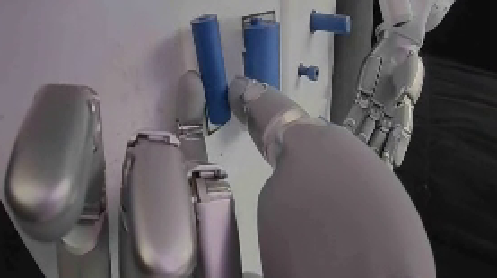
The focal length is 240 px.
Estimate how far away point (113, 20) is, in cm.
10.9
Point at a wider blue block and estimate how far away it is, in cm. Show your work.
Pixel: (261, 43)
Edge pixels: (244, 52), (279, 52)
Size in the image = 279 − 244 = 35 px
Actual size ≈ 2.4 cm
Depth = focal length × actual size / size in the image = 240 × 2.4 / 35 = 16.5 cm
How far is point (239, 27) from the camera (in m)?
0.179
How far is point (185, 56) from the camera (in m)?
0.147
